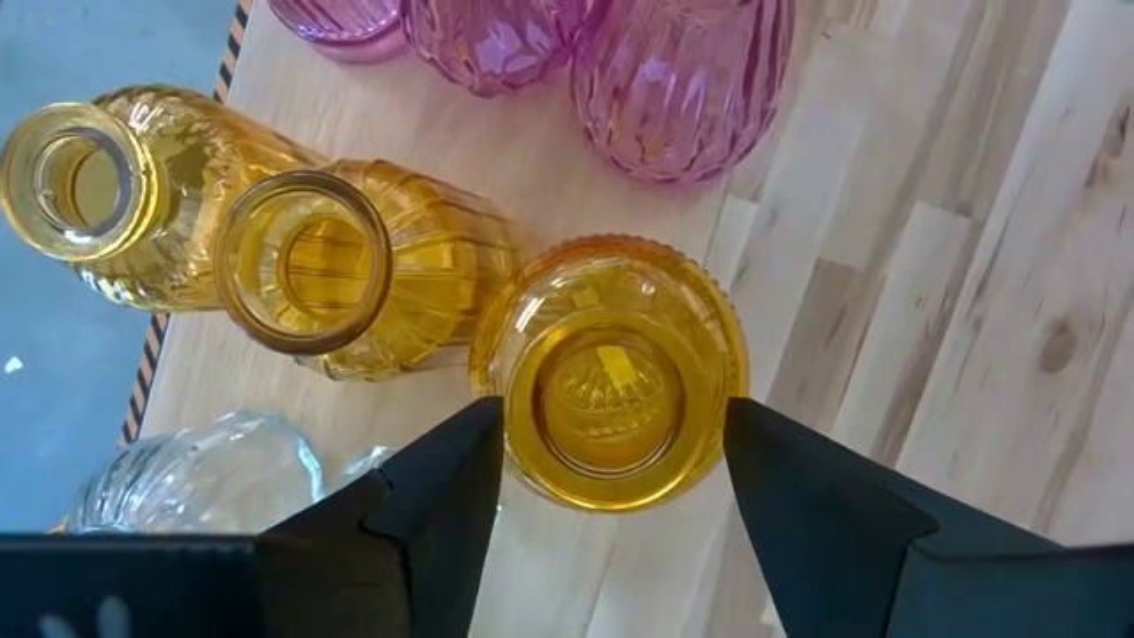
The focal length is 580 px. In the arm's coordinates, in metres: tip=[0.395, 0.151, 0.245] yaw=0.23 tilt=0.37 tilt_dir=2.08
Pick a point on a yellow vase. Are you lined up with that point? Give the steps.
Yellow vase: pixel (357, 215)
Going straight down, the gripper lands at: (623, 424)
Gap right in the image ≈ -0.056 m
Gap up in the image ≈ 0.043 m
Image right, in the arm's axes = (cos(yaw), sin(yaw)) = (cos(0.23), sin(0.23)) = (0.974, 0.228)
Image up, in the arm's axes = (-sin(yaw), cos(yaw)) = (-0.228, 0.974)
Move = gap right · image right + gap up · image up = -0.056 · (0.974, 0.228) + 0.043 · (-0.228, 0.974) = (-0.064, 0.029) m
Goal = tip + move = (0.395, 0.151) + (-0.064, 0.029) = (0.331, 0.180) m
Length of the move = √((-0.064)² + 0.029²) = 0.070 m
Lined up (within 0.02 m)? 0.070 ≥ 0.02, so no
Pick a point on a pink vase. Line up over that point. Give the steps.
Pink vase: pixel (493, 43)
Going straight down, the gripper lands at: (623, 424)
Gap right in the image ≈ -0.038 m
Gap up in the image ≈ 0.102 m
Image right, in the arm's axes = (cos(yaw), sin(yaw)) = (cos(0.23), sin(0.23)) = (0.974, 0.228)
Image up, in the arm's axes = (-sin(yaw), cos(yaw)) = (-0.228, 0.974)
Move = gap right · image right + gap up · image up = -0.038 · (0.974, 0.228) + 0.102 · (-0.228, 0.974) = (-0.060, 0.091) m
Goal = tip + move = (0.395, 0.151) + (-0.060, 0.091) = (0.335, 0.242) m
Length of the move = √((-0.060)² + 0.091²) = 0.109 m
Lined up already (within 0.02 m)? 0.109 ≥ 0.02, so no
